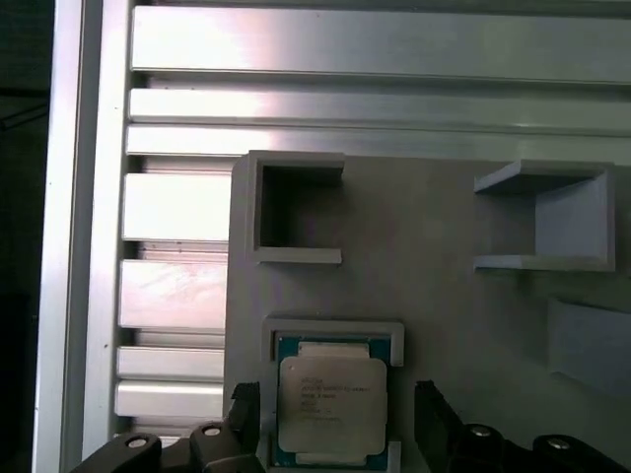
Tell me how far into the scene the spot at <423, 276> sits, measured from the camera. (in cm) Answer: Depth: 17.1 centimetres.
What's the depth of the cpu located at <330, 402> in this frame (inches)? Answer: The cpu located at <330, 402> sits about 6.0 inches away.
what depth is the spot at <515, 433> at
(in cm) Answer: Around 16.8 centimetres.
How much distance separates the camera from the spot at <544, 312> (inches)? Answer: Its depth is about 6.7 inches.
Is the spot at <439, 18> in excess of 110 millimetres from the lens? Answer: Yes
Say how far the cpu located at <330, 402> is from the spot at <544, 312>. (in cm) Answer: It's about 10.1 centimetres.
